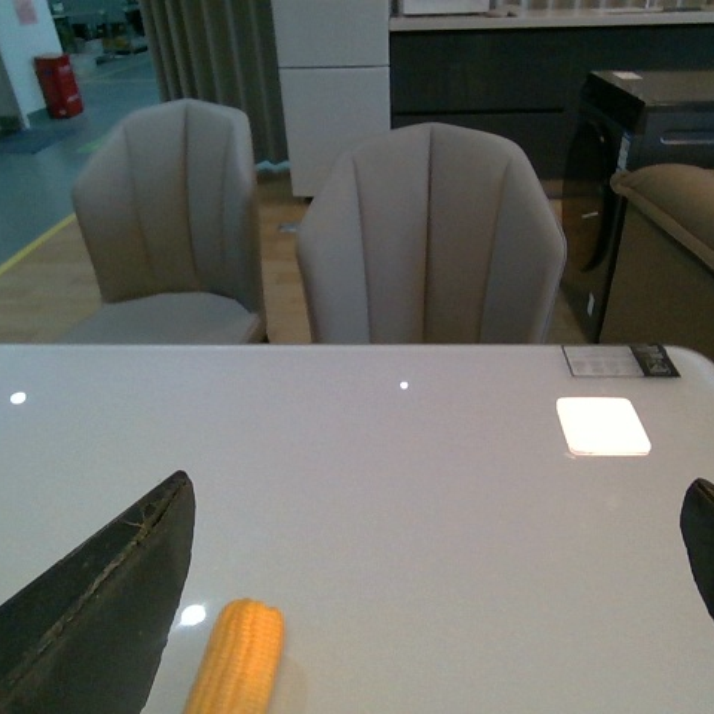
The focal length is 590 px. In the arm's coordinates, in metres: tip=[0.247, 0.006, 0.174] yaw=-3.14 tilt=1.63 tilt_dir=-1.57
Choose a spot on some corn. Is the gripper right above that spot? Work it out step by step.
Corn: pixel (235, 659)
Spot straight below the gripper: below the picture
Offset right in the picture: about -0.116 m
Offset up in the picture: about 0.171 m
Picture right, in the arm's axes = (cos(yaw), sin(yaw)) = (cos(-3.14), sin(-3.14)) = (-1.000, -0.002)
Picture up, in the arm's axes = (-sin(yaw), cos(yaw)) = (0.002, -1.000)
Move = offset right * picture right + offset up * picture up = -0.116 * (-1.000, -0.002) + 0.171 * (0.002, -1.000) = (0.116, -0.171) m
Target = tip + move = (0.247, 0.006) + (0.116, -0.171) = (0.363, -0.165) m
Length of the move = sqrt(0.116^2 + (-0.171)^2) = 0.207 m
Lined up (within 0.02 m)? 0.207 >= 0.02, so no
